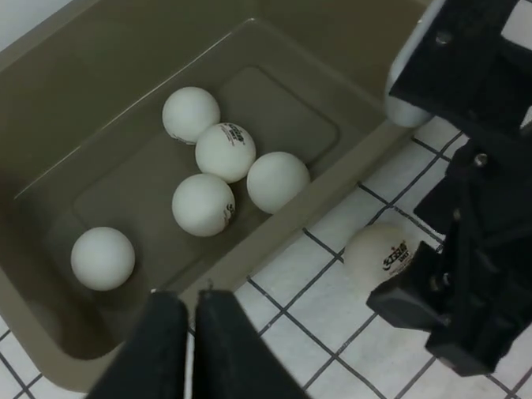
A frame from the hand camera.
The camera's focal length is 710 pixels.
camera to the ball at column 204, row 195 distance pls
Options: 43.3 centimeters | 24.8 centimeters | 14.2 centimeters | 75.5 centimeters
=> 43.3 centimeters
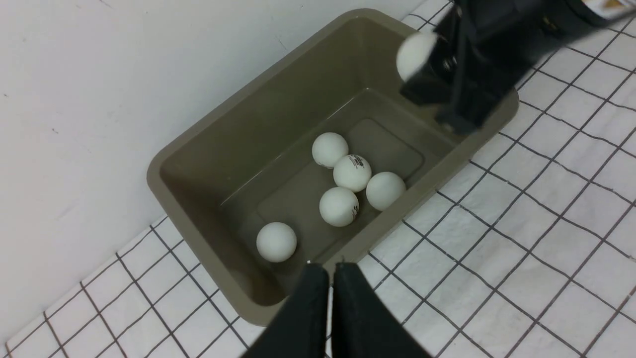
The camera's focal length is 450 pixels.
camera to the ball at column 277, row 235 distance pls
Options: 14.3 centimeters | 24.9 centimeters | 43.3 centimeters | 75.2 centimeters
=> 43.3 centimeters
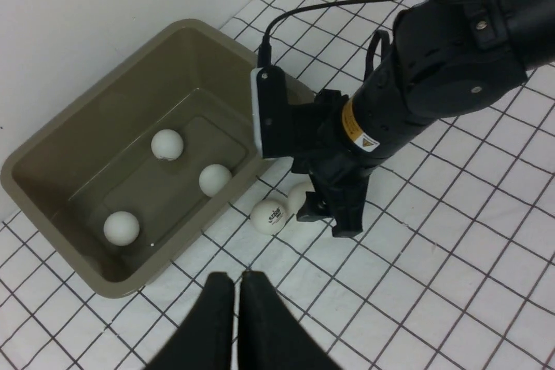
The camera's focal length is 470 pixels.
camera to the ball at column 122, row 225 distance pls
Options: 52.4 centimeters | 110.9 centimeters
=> 52.4 centimeters
